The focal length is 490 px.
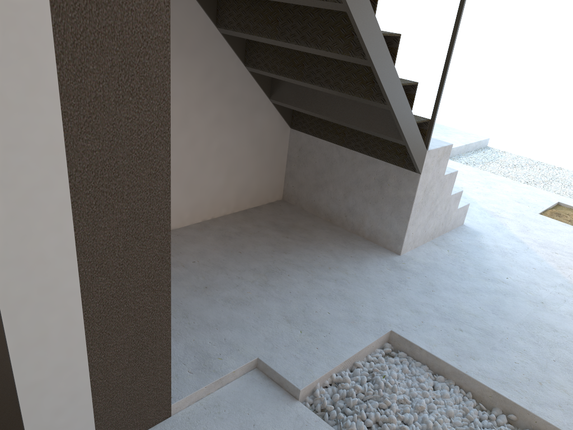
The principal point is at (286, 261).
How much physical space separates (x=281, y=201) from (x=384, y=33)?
1.85 m

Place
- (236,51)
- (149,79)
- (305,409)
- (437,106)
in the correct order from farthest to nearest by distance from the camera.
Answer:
(236,51)
(437,106)
(305,409)
(149,79)

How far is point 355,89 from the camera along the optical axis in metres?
2.64

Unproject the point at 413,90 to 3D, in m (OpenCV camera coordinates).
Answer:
(0.69, -0.94, 2.70)

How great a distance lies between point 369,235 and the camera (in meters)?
3.51

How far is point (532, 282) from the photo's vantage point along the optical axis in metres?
3.24

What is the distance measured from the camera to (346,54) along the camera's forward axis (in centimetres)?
235

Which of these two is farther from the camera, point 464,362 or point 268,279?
point 268,279

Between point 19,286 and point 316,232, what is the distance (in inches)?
96.1

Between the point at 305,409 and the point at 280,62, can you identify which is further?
the point at 280,62

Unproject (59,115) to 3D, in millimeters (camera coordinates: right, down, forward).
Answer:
(-552, -354, 1199)

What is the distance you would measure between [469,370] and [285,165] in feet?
7.12

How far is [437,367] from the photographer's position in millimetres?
2453

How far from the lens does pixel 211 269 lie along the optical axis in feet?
9.62

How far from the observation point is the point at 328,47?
94.5 inches

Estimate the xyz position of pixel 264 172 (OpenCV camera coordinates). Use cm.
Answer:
(-17, -68, 374)

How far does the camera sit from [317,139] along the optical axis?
3592 millimetres

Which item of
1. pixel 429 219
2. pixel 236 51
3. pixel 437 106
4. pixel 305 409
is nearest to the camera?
pixel 305 409

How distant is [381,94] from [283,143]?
4.33 feet

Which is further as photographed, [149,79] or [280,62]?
[280,62]

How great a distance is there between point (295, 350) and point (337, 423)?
39 cm

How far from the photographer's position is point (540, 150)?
9860 millimetres

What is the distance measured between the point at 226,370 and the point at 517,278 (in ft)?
6.98
